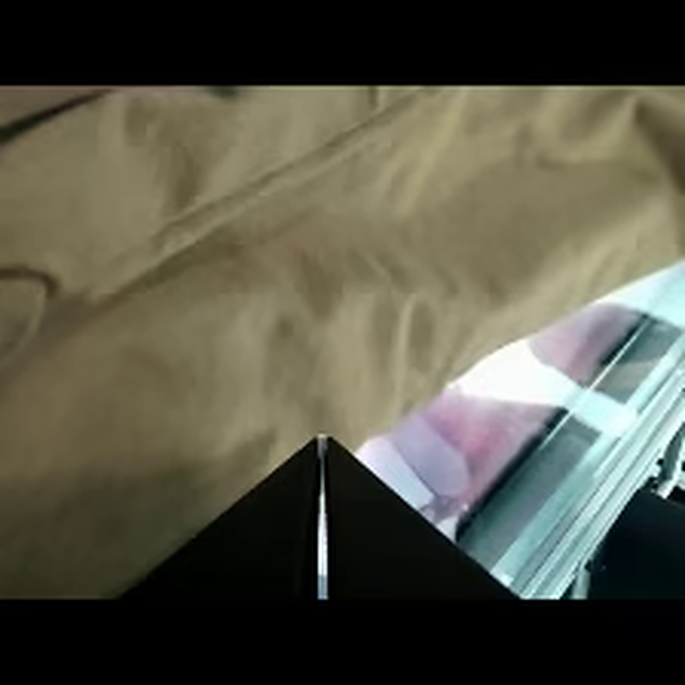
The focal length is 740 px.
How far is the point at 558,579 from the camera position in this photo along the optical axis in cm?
54.8

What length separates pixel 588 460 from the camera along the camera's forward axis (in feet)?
1.77

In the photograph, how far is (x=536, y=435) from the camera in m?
0.49

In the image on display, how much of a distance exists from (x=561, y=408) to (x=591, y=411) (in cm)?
3.9

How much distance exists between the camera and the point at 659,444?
2.087ft

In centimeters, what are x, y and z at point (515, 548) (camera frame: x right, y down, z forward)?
(13.0, 12.9, 48.7)

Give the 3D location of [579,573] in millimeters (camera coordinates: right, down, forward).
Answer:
(202, 171, 571)

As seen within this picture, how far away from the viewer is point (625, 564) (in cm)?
57.7

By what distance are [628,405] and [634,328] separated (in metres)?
0.06

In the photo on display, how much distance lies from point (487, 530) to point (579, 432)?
0.11 m

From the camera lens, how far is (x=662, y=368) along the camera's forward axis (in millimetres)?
602

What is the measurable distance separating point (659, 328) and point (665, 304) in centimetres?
2.1

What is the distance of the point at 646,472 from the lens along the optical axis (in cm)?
62.0

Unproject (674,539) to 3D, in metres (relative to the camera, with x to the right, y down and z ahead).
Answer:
(0.274, 0.143, 0.567)

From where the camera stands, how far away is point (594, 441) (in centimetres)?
53.4

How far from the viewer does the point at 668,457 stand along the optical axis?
0.66 m
